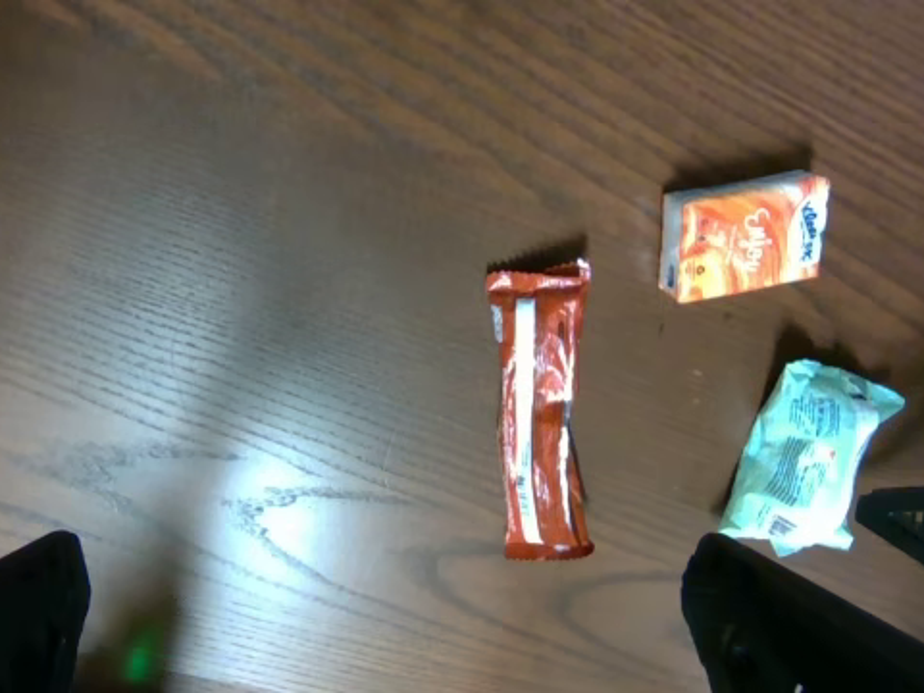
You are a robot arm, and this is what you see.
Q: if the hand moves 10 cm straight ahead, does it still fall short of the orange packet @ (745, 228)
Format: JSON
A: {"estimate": true}
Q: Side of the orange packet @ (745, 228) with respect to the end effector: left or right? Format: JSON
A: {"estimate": "right"}
